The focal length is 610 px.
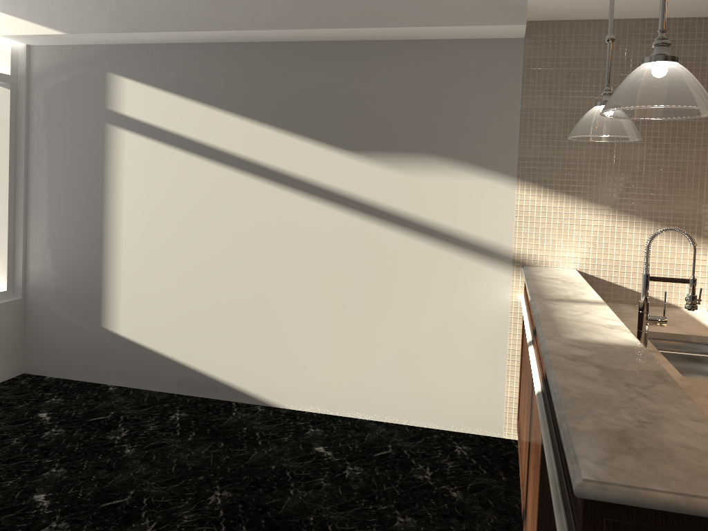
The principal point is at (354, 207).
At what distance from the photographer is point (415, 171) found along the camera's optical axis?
3.91m

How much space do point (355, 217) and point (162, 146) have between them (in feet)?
4.88

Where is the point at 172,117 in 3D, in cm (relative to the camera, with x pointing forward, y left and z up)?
(431, 128, 63)

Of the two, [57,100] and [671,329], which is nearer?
[671,329]

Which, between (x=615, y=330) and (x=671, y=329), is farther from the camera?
(x=671, y=329)

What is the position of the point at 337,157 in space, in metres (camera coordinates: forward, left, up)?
(4.03, 0.11, 0.33)

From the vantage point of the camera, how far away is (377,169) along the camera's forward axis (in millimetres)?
3971

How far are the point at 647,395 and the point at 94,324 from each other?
4.05 metres

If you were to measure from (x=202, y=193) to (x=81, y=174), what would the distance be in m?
0.99

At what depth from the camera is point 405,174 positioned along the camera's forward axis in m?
3.93

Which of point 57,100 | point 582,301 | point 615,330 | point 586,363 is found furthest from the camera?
point 57,100

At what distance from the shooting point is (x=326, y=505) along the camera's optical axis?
2958 millimetres

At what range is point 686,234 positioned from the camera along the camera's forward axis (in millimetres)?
2541

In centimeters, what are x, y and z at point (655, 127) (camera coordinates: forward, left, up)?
(357, -176, 47)

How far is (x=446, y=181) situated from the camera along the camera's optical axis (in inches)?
152

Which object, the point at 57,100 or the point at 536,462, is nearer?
the point at 536,462

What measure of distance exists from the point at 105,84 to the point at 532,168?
10.0 feet

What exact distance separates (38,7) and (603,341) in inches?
162

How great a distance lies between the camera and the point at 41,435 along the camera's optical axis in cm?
359

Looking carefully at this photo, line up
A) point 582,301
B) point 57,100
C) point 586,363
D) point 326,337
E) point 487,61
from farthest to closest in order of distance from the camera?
point 57,100 → point 326,337 → point 487,61 → point 582,301 → point 586,363

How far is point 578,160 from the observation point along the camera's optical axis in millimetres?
3675

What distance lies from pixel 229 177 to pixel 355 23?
1.36m

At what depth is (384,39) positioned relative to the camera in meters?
3.91
